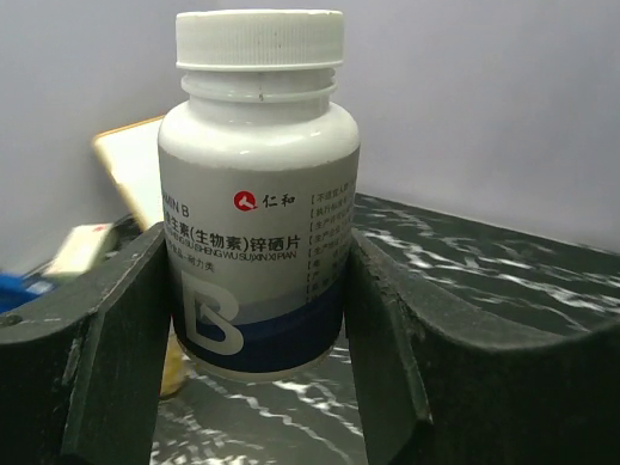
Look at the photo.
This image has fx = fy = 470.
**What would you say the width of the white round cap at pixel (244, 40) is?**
11 millimetres

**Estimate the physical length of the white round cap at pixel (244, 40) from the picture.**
36 millimetres

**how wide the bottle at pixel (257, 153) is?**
45 millimetres

